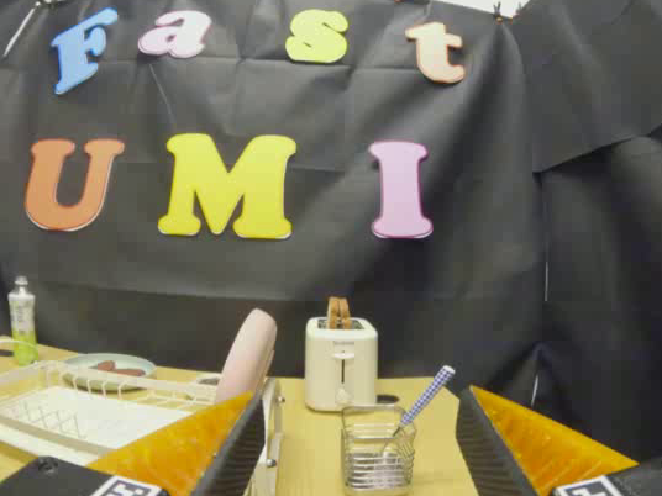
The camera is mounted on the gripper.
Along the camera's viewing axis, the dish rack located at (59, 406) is 45.3 centimeters out.
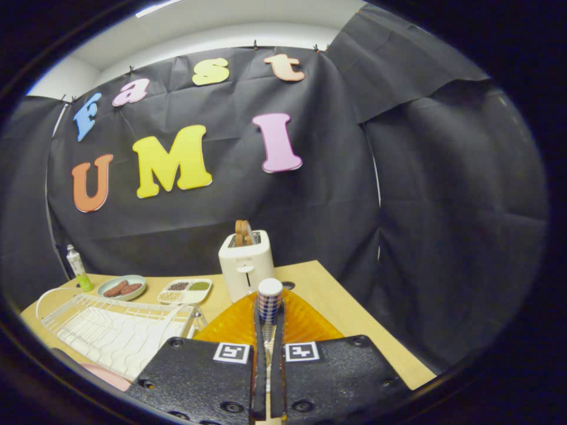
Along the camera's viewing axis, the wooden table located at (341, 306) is 36.6 centimeters out.
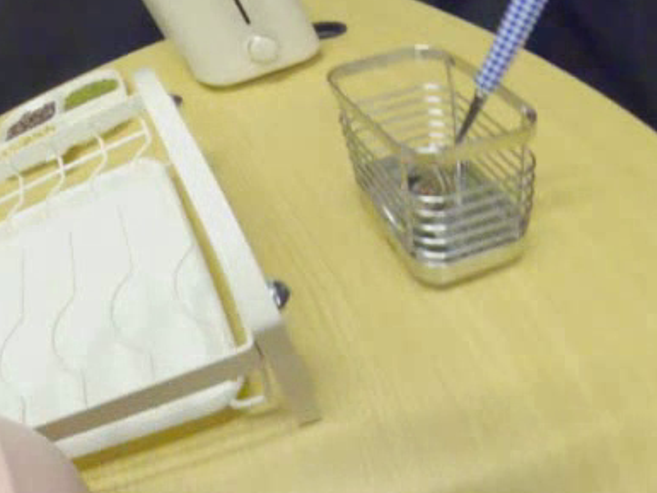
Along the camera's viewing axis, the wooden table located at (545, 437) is 22.8 centimeters out.
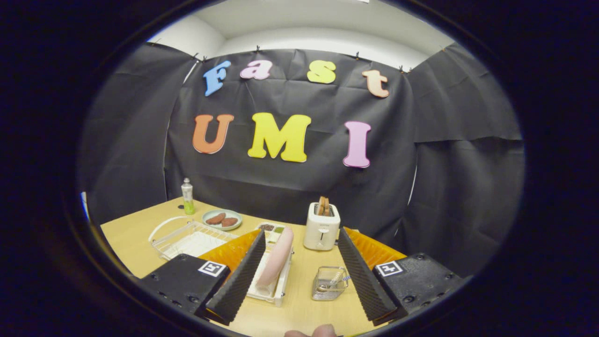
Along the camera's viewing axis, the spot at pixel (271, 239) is 55.5 centimeters out.
